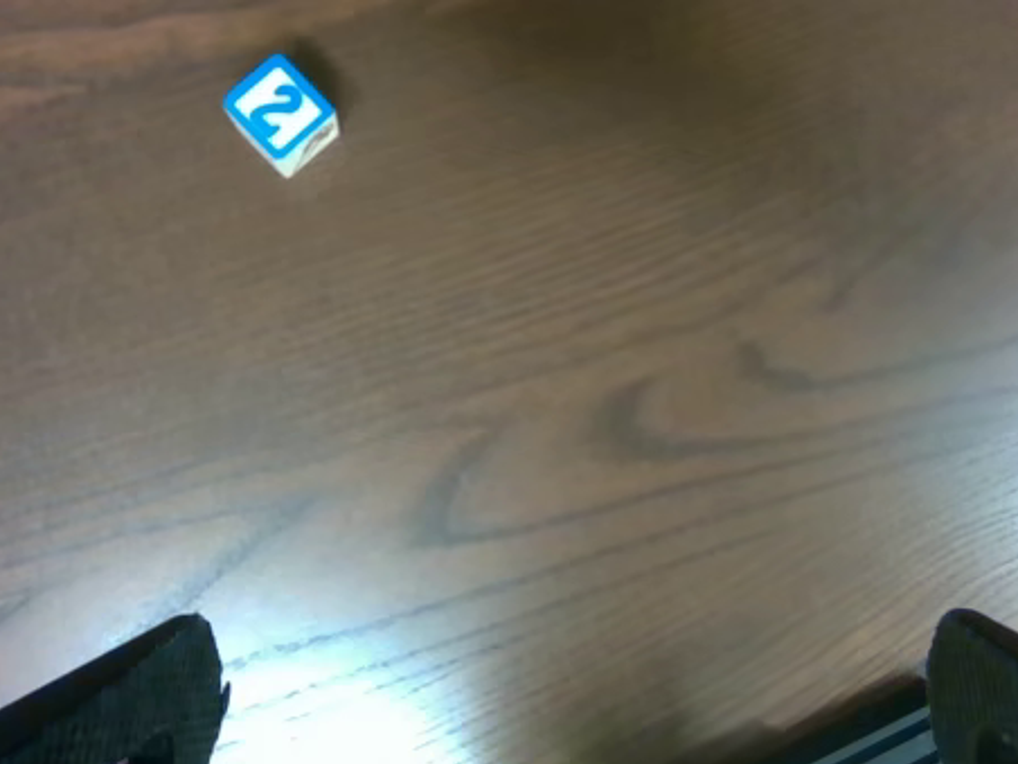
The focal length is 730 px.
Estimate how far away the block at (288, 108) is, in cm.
26.9
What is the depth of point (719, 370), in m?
0.354
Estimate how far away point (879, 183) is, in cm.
36.8
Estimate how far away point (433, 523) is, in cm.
32.6
